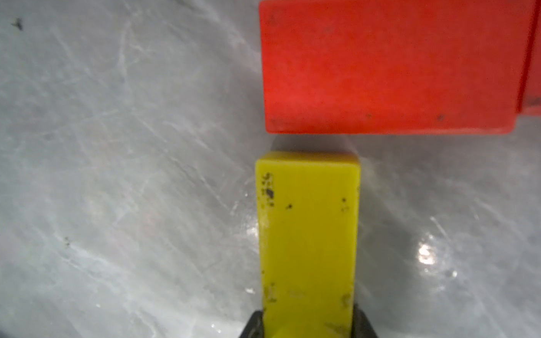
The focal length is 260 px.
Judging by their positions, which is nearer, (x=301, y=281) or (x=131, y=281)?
(x=301, y=281)

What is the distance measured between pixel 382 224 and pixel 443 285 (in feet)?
0.095

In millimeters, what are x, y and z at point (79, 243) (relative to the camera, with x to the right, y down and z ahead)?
(-78, 29, 115)

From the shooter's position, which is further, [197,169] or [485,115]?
[197,169]

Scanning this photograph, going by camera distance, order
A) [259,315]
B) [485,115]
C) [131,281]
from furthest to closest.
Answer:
[131,281]
[259,315]
[485,115]

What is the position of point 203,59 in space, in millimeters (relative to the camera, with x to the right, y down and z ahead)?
(-20, -31, 84)

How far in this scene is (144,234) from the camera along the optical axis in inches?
4.16

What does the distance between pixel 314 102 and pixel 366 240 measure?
47mm

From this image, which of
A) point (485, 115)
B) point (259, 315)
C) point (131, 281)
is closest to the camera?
point (485, 115)

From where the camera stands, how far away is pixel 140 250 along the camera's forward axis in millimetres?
108

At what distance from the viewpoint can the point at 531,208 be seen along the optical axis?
68 millimetres

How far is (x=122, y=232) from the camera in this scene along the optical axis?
108 mm

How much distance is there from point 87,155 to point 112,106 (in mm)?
22

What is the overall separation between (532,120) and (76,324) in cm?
19.0

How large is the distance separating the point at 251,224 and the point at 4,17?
104 mm

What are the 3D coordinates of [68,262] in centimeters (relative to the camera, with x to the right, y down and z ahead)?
(-8.5, 3.8, 12.0)

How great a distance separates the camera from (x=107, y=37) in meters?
0.090

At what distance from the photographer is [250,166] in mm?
88

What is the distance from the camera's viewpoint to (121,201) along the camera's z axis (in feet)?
0.344

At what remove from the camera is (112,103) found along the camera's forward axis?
0.095 m

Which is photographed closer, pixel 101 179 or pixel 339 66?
pixel 339 66

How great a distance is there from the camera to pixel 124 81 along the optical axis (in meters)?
0.092

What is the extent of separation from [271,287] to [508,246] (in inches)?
2.92
